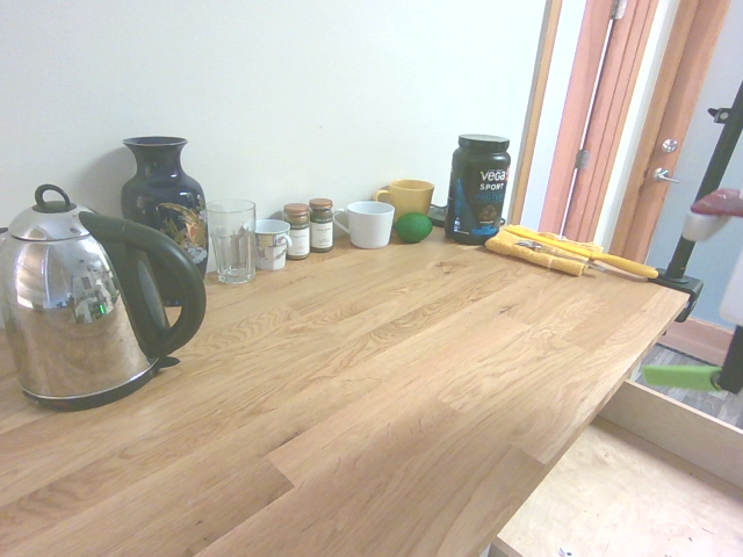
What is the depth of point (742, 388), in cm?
42.1
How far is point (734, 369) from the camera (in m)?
0.420
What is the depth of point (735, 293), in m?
0.338
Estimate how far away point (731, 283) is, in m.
0.339
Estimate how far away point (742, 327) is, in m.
0.400
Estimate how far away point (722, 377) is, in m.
0.431
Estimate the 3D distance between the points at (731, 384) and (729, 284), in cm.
14.8
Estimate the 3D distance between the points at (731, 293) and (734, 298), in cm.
0.5
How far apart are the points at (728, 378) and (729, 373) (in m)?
0.007
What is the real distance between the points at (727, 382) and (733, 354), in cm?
3.3
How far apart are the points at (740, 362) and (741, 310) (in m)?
0.112
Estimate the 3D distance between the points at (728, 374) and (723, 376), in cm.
0.5
